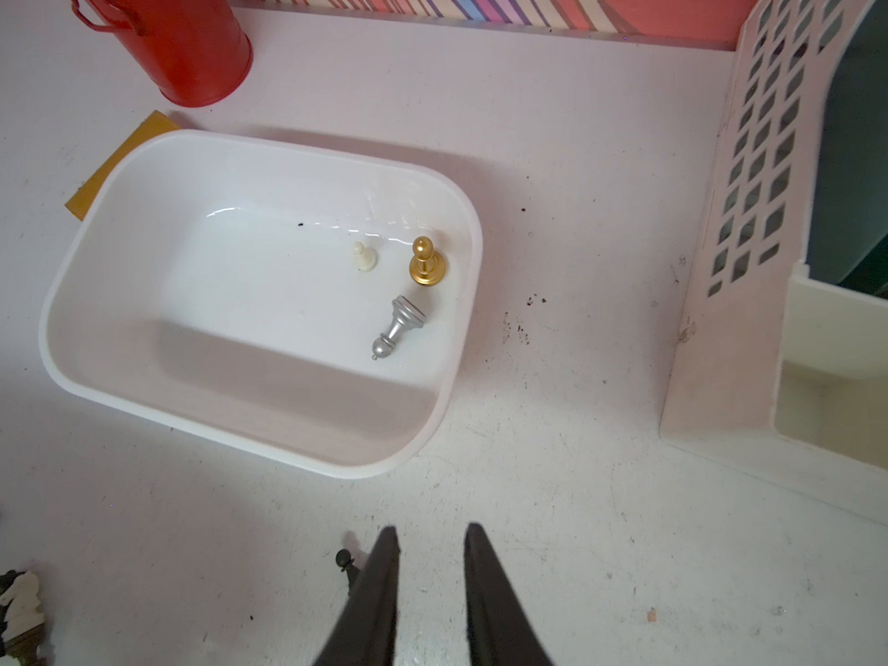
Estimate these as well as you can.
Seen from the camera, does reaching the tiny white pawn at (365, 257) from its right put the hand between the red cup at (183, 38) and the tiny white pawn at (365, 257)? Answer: no
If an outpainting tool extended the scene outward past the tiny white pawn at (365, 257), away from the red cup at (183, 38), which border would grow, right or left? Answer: right
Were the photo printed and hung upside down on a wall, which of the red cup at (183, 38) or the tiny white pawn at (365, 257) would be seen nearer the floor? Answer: the red cup
